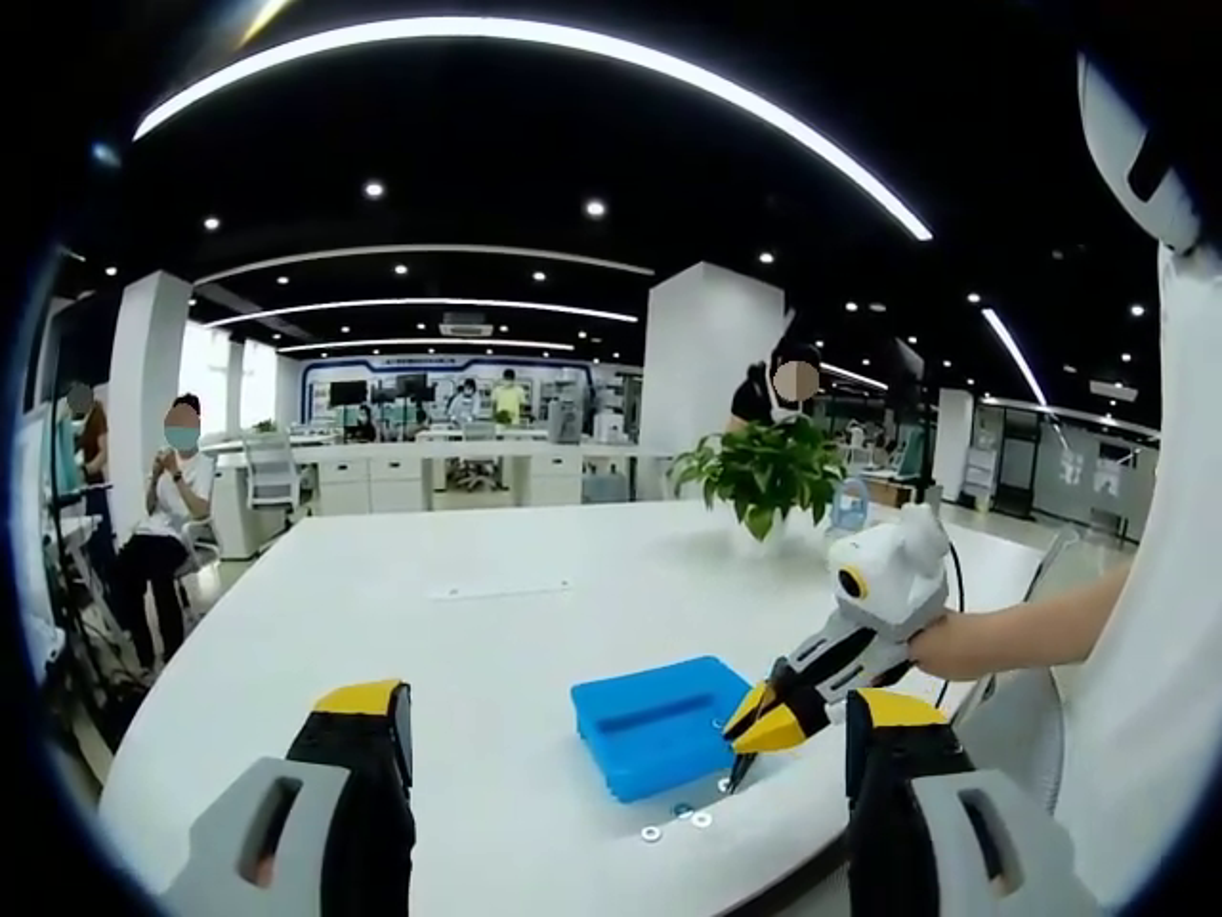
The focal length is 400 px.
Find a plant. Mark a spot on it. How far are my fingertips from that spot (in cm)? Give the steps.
Where the fingertips would meet: pixel (645, 685), depth ≈ 11.6 cm
Plant: pixel (770, 469), depth ≈ 76.9 cm
Forward = object depth − fingertip depth = 76.9 − 11.6 = 65.3 cm
Right of the fingertips ≈ 26.6 cm
Down from the fingertips ≈ -11.4 cm
Straight-line distance = √(forward² + right² + down²) = √(65.3² + 26.6² + (-11.4)²) = 71.4 cm
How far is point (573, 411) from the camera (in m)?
3.46
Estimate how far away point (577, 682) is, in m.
0.43
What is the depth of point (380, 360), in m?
5.10
